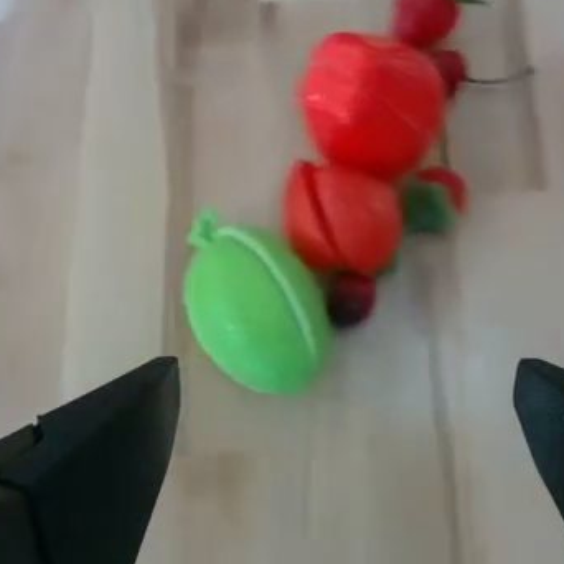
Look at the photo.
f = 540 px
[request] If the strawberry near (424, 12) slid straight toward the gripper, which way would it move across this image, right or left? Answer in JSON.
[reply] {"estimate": "left"}
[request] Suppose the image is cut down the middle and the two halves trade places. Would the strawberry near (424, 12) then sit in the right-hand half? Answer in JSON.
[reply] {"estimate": "no"}
